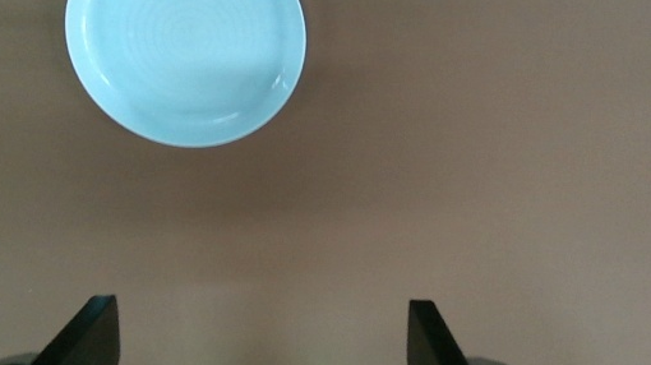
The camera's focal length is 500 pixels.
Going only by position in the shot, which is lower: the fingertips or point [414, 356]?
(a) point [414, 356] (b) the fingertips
(a) point [414, 356]
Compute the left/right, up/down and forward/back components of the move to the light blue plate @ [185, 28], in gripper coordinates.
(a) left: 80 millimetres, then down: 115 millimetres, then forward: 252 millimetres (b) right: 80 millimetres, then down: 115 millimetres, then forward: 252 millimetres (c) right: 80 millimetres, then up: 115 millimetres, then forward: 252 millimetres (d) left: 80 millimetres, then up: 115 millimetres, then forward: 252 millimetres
(d) left: 80 millimetres, then up: 115 millimetres, then forward: 252 millimetres
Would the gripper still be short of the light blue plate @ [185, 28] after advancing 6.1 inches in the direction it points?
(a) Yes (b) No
(a) Yes
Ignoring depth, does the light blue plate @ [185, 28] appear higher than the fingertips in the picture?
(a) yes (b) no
(a) yes
